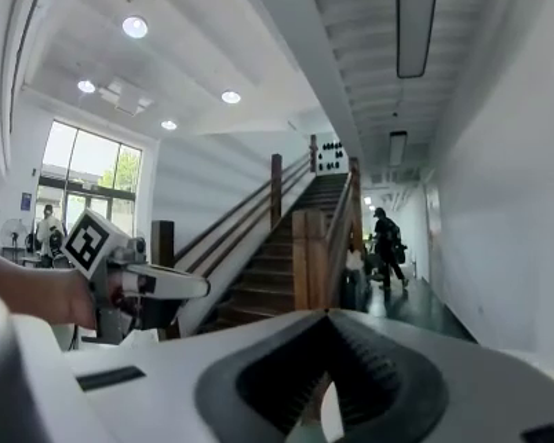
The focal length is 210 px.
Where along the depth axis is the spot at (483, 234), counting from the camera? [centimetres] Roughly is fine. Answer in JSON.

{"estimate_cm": 121}

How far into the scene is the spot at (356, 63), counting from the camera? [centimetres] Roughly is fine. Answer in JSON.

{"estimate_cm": 144}

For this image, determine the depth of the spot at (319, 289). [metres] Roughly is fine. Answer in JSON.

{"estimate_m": 1.08}

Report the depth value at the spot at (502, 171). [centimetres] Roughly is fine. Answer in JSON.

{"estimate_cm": 85}

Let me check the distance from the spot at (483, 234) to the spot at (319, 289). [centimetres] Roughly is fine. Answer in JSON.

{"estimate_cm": 152}

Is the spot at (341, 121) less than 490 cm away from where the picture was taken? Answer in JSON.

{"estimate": true}

